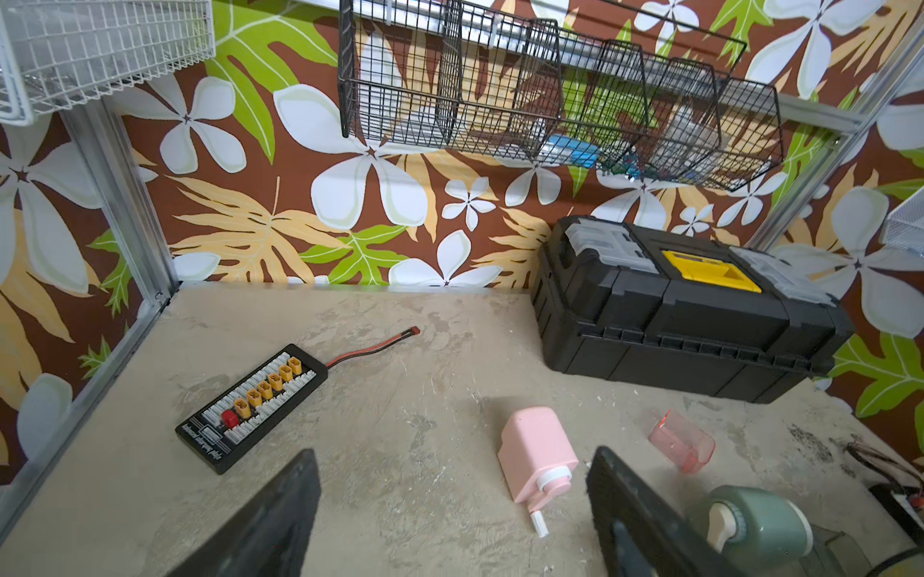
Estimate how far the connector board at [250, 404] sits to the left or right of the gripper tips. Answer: I'd say 0.237 m left.
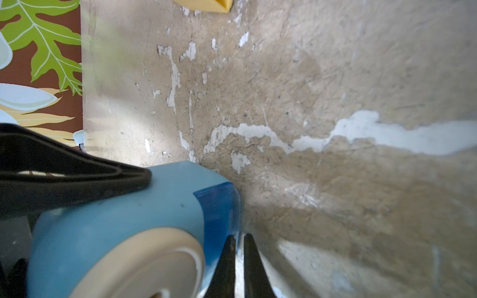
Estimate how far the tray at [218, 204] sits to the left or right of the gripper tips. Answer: I'd say 0.011 m left.
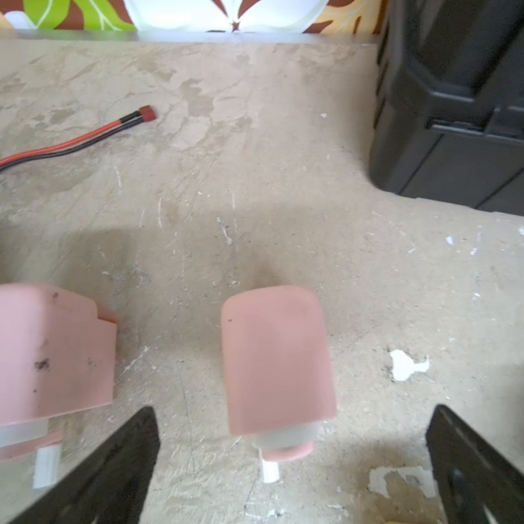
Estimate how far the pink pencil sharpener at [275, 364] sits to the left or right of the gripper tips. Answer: I'd say 0.011 m left.
